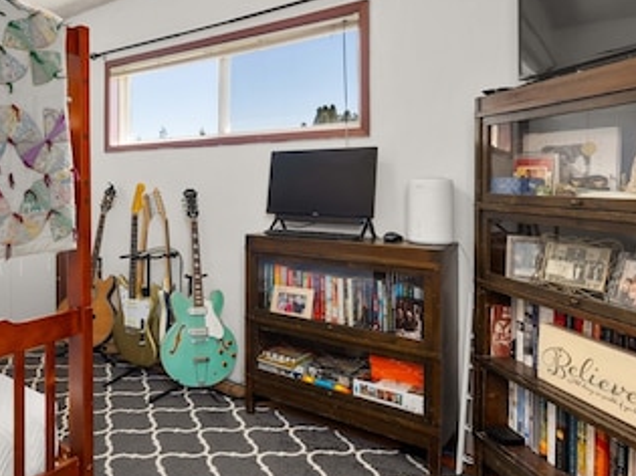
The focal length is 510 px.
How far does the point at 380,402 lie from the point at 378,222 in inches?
32.1

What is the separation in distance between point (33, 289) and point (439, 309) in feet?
9.66

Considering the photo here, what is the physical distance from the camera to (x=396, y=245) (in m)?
2.32

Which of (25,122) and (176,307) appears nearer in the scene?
(25,122)

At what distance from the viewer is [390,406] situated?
2373 mm

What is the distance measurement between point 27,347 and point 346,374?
1595 mm

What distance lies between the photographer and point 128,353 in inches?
121

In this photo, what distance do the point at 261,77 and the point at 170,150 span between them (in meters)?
0.76

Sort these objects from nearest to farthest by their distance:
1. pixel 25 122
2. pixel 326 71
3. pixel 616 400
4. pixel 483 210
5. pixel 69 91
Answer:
pixel 25 122
pixel 69 91
pixel 616 400
pixel 483 210
pixel 326 71

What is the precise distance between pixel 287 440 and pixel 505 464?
2.83 ft

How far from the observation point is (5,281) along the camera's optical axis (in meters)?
3.49

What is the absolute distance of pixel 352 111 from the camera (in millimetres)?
2688

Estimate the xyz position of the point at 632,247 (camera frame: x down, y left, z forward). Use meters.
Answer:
(0.01, -0.89, 1.82)

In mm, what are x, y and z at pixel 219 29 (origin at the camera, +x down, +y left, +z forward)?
(-1252, 600, 2898)

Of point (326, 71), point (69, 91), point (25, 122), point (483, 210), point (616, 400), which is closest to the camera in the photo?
point (25, 122)

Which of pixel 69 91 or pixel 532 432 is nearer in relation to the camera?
pixel 69 91

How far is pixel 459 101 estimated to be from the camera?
242 centimetres

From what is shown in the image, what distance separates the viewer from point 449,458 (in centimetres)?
242

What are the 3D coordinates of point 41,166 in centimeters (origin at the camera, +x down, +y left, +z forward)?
(-18, 70, 115)

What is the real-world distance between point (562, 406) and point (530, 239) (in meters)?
0.56

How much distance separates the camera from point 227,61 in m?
3.01

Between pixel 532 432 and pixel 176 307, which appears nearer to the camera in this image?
pixel 532 432

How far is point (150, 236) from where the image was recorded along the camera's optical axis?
3258mm
